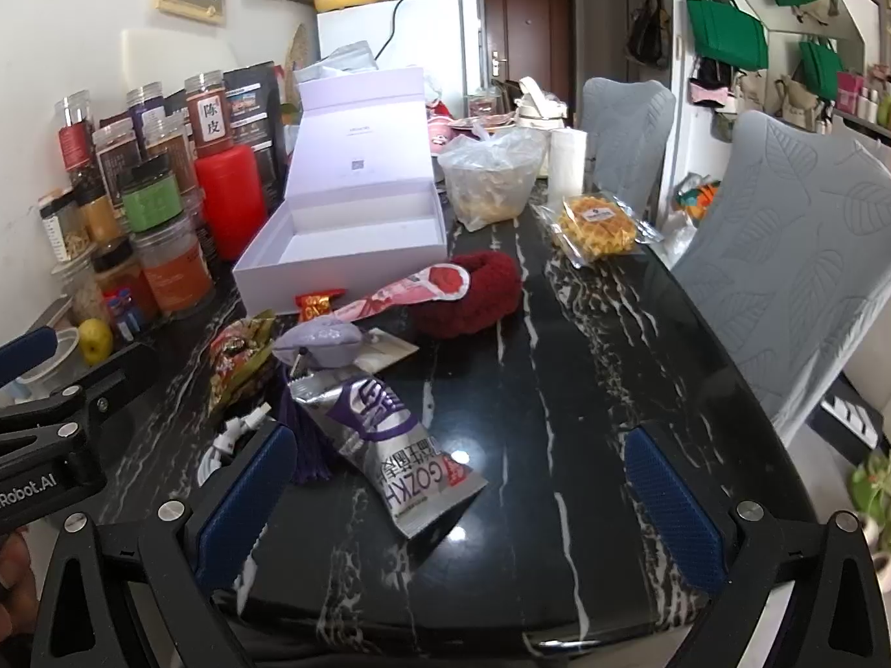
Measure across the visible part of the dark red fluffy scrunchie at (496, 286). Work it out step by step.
Real size ≈ 10.2 cm
Edges: (411, 316), (519, 272)
Size in pixels = sqrt((519 - 411)^2 + (316 - 272)^2) = 117 px
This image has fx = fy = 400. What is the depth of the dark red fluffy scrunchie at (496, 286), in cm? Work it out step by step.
Depth = focal length * real size / size in pixels = 400 * 10.2 / 117 = 34.9 cm
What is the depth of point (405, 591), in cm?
17.1
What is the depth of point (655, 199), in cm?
195.5
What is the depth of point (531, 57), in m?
3.436
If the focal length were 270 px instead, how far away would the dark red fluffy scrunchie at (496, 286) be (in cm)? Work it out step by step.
Depth = focal length * real size / size in pixels = 270 * 10.2 / 117 = 23.5 cm
